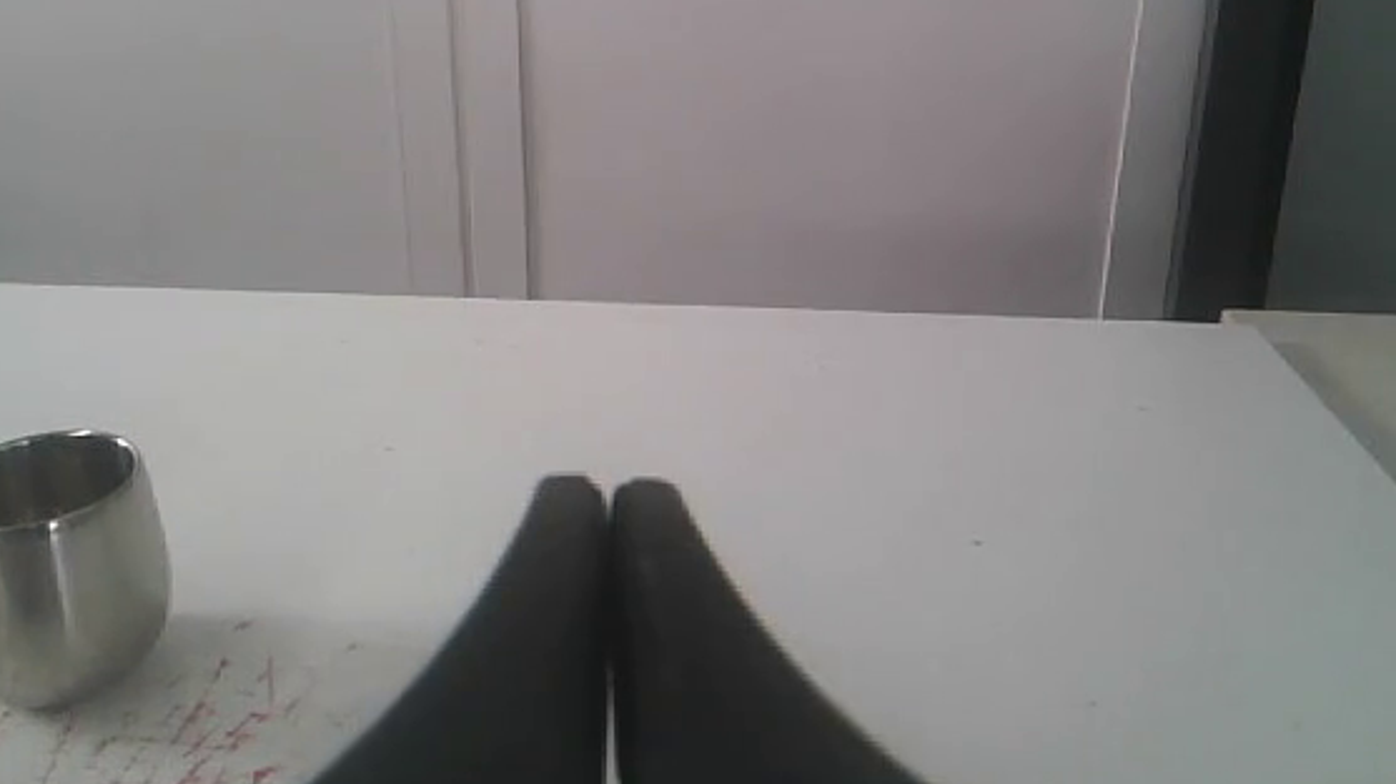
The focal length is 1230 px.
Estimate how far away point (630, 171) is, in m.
1.180
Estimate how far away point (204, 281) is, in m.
1.281
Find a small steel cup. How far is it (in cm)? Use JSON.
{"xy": [53, 577], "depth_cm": 40.5}
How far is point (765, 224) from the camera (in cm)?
118.4
